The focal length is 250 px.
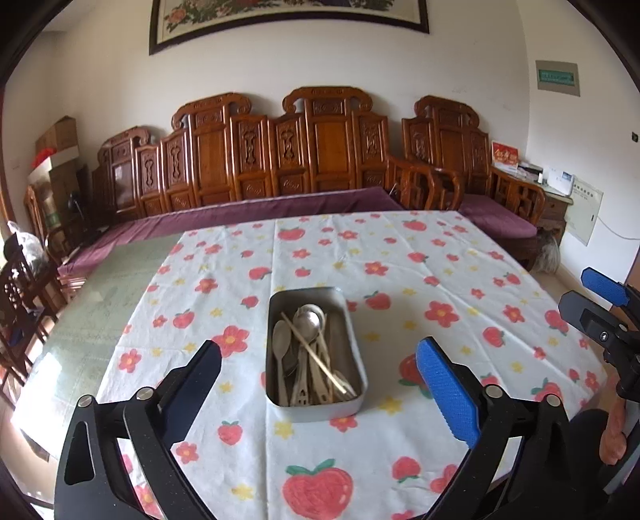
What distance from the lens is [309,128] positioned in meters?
1.228

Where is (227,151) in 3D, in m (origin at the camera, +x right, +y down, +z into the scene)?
(-0.534, -0.706, 1.238)

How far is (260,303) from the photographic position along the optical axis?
1.544 feet

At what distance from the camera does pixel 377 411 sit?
283mm

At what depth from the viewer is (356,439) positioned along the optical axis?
0.254m

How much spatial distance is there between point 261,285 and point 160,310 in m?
0.239

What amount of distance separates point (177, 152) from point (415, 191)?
137.5 centimetres

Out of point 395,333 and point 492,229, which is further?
point 492,229

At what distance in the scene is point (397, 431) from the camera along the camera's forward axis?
0.257m

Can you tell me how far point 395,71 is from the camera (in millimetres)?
1096

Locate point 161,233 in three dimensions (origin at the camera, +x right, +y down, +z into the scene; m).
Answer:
(-0.806, -0.199, 1.061)

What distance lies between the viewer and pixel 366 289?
19.32 inches

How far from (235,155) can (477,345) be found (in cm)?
142.9

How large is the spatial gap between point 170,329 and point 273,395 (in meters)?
0.265

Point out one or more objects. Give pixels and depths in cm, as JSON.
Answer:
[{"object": "rounded rectangular metal tin", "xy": [352, 340], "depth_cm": 33.4}, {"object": "white cloth", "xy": [400, 248], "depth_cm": 61.6}, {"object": "thin wooden chopstick", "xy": [315, 358], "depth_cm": 32.2}, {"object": "counter", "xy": [459, 260], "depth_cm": 56.2}]

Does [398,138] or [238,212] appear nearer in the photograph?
[238,212]

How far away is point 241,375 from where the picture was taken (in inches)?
13.26

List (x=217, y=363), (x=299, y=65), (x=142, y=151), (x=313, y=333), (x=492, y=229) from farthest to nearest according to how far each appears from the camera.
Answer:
(x=142, y=151), (x=299, y=65), (x=492, y=229), (x=313, y=333), (x=217, y=363)
